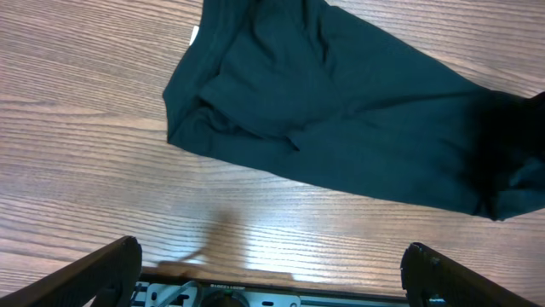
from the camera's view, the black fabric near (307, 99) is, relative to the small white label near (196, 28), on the right.
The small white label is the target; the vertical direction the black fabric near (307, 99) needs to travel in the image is up.
